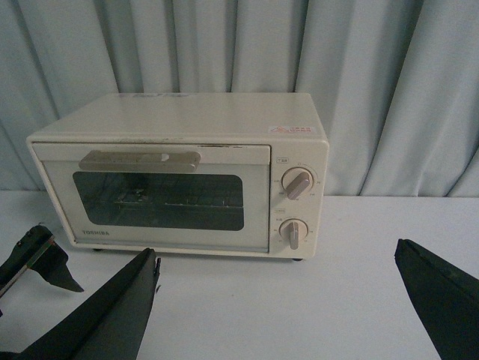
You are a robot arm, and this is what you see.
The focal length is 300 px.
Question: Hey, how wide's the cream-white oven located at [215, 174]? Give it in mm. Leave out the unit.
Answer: 252

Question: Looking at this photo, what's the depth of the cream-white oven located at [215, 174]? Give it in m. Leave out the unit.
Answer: 0.360

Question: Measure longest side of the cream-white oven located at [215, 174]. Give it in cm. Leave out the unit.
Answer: 35.6

